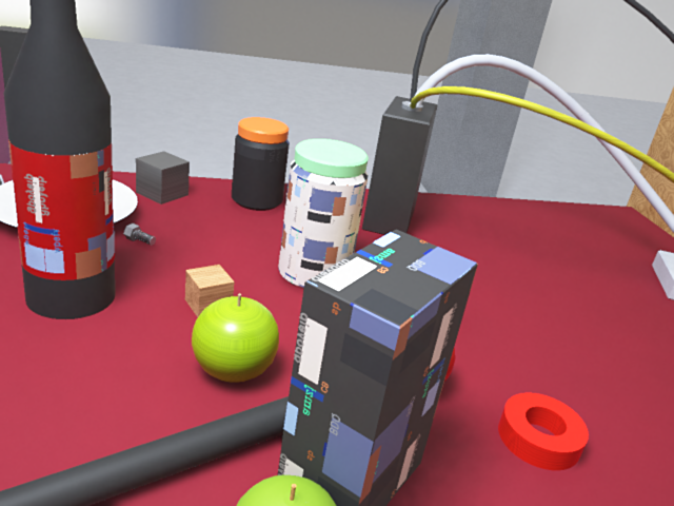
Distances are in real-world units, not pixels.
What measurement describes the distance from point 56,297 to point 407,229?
0.410 m

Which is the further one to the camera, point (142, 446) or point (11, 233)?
point (11, 233)

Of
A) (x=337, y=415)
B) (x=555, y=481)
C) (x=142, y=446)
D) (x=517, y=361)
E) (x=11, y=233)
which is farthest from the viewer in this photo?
(x=11, y=233)

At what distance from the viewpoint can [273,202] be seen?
787mm

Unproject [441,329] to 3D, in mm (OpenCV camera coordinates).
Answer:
(61, 44, 361)

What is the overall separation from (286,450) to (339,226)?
0.881 feet

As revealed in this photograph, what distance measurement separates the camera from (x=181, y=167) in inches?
30.32

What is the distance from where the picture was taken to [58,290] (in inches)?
20.60

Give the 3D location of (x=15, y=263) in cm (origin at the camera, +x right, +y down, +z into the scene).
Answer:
(-31.3, 1.0, 60.4)

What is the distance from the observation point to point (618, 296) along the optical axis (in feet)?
2.383

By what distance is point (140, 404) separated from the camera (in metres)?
0.462

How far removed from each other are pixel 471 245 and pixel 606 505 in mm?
399

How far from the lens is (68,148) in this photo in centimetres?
47.0

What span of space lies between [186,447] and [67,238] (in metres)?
0.209

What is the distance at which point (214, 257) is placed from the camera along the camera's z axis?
66.9 cm

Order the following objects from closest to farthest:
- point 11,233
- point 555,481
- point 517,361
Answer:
point 555,481 → point 517,361 → point 11,233

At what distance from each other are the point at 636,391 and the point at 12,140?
570 millimetres

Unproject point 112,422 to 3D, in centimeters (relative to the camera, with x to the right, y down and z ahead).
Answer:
(-16.0, 12.0, 44.3)

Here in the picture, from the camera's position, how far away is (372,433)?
332 millimetres

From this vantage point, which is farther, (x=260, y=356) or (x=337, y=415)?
(x=260, y=356)

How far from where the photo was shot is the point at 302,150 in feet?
1.939

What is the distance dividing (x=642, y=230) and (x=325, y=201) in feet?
1.894
